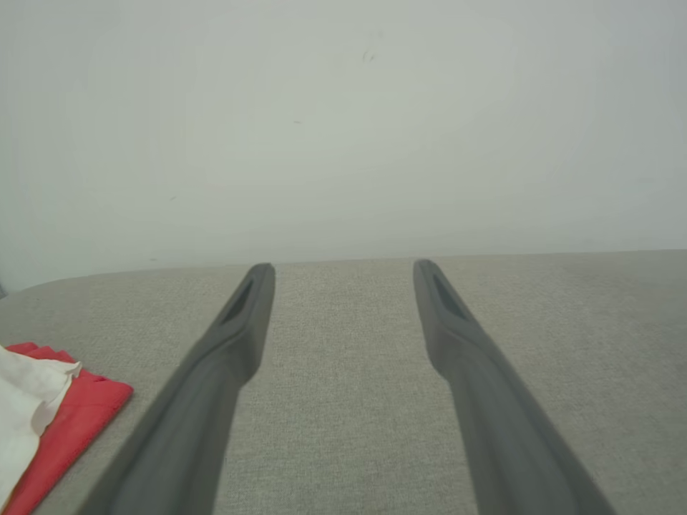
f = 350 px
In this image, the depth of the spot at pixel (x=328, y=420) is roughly 247 millimeters.
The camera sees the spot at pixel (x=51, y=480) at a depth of 211 millimeters.
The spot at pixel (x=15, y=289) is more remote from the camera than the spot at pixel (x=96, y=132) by 120 millimeters.
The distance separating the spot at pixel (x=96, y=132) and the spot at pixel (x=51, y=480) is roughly 483 millimeters.
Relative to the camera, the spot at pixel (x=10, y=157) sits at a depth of 527 millimeters.
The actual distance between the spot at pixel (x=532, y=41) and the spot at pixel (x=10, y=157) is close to 811 millimeters.
